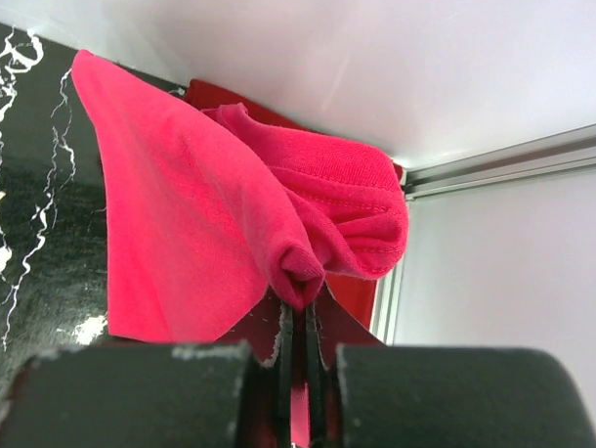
Input: Depth comparison between the surface at (x=128, y=95) and the surface at (x=398, y=384): which is farther?
Output: surface at (x=128, y=95)
Input: Estimate the camera's range to the surface at (x=187, y=215). (in centimetres) Leave out the unit.
Output: 17.2
Input: How far is the surface at (x=566, y=109) from me, looking through this camera, in centimetres? Leave out the unit.
Output: 29.4
Input: Find the depth of the surface at (x=556, y=316). (in centimetres) Leave out the unit.
Output: 31.7
Input: Give me the range from the camera to the surface at (x=213, y=69). (in centimetres) Leave out the unit.
Output: 33.4
Input: Distance of the surface at (x=503, y=264) from the lens, in centimetres? Leave out the unit.
Output: 37.2
